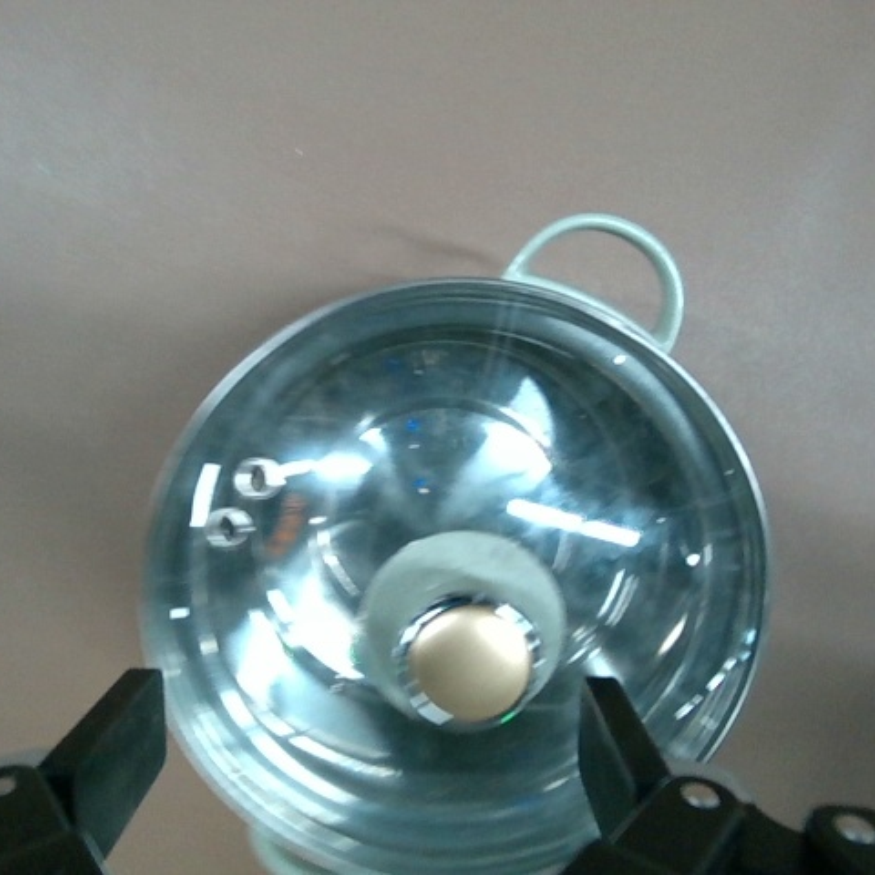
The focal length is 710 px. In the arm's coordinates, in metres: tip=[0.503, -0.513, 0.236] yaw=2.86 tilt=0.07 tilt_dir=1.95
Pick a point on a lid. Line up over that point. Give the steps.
Lid: pixel (460, 567)
Spot straight below the gripper: (377, 616)
Offset right in the image ≈ 0.027 m
Offset up in the image ≈ 0.015 m
Image right, in the arm's axes = (cos(yaw), sin(yaw)) = (cos(2.86), sin(2.86)) = (-0.961, 0.278)
Image up, in the arm's axes = (-sin(yaw), cos(yaw)) = (-0.278, -0.961)
Move = offset right × image right + offset up × image up = 0.027 × (-0.961, 0.278) + 0.015 × (-0.278, -0.961) = (-0.030, -0.007) m
Goal = tip + move = (0.503, -0.513) + (-0.030, -0.007) = (0.473, -0.520) m
Distance to move = √((-0.030)² + (-0.007)²) = 0.031 m
Lined up already (within 0.02 m)? 0.031 ≥ 0.02, so no
